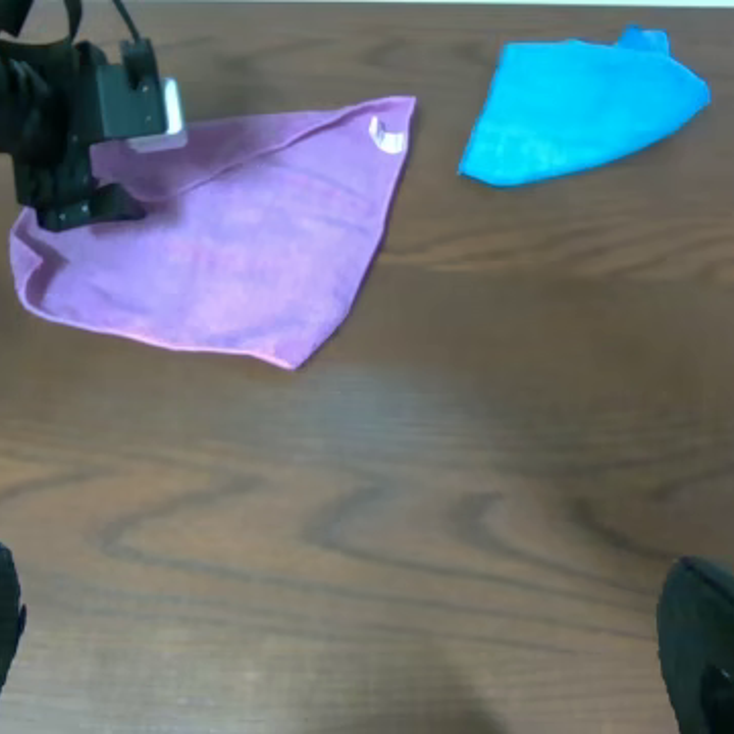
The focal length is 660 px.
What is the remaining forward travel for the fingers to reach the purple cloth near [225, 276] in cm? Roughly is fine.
approx. 43 cm
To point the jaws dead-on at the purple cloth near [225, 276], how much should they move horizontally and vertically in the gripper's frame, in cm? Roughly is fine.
left: 9 cm, down: 8 cm
